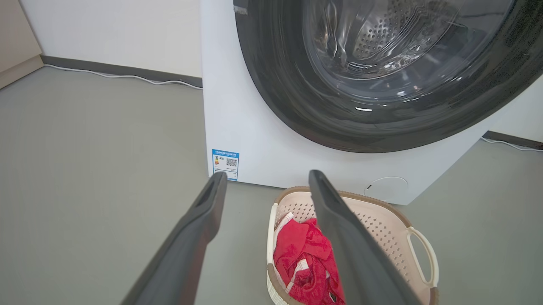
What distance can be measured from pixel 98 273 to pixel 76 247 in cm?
6.3

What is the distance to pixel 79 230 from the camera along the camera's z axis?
34.8 cm

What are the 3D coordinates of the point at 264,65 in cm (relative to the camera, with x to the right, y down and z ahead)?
(-1.0, -11.6, 24.3)

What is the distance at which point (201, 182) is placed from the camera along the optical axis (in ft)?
1.562

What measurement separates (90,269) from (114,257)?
0.036 meters

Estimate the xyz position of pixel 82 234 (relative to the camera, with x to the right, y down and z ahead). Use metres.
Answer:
(-0.337, 0.127, 0.346)

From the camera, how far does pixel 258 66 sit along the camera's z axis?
24.3cm

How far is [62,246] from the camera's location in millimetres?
326

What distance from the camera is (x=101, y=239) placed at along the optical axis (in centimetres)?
35.1

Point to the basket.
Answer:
(382, 224)

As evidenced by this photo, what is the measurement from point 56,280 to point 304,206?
0.433 metres

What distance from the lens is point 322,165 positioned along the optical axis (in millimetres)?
421

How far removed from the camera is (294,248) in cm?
39.1

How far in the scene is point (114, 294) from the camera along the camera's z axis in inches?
12.16

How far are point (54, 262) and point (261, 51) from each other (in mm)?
457
